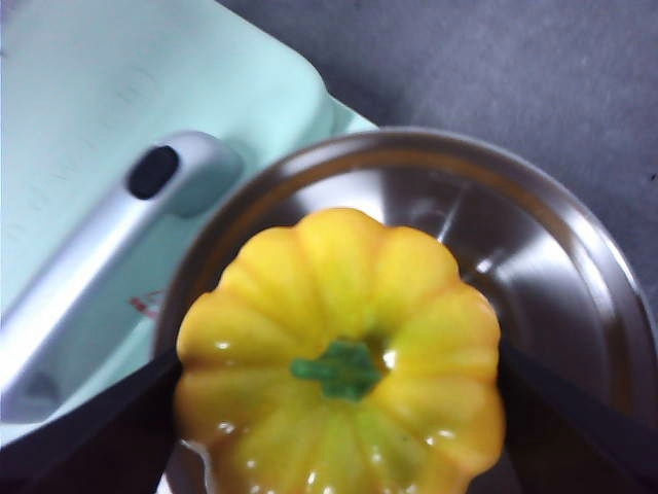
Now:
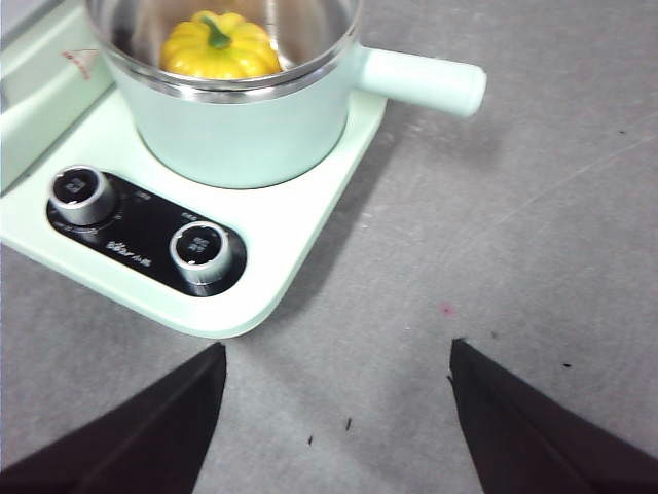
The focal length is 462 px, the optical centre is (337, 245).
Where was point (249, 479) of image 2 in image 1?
out of view
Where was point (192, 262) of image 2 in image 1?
out of view
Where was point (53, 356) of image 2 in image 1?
out of view
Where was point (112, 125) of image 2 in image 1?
hidden
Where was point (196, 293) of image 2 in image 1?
out of view
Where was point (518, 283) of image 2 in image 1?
out of view
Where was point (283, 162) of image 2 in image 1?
out of view
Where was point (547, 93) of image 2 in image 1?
out of view
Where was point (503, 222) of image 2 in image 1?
out of view
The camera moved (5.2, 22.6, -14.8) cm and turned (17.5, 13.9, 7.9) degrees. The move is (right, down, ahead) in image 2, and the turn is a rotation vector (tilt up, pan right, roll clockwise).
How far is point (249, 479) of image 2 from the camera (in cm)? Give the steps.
Match in image 1: out of view, so can't triangulate
Depth by eye: about 28.2 cm
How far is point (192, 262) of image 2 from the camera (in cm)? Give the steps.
Match in image 1: out of view, so can't triangulate
Depth by eye: about 26.7 cm
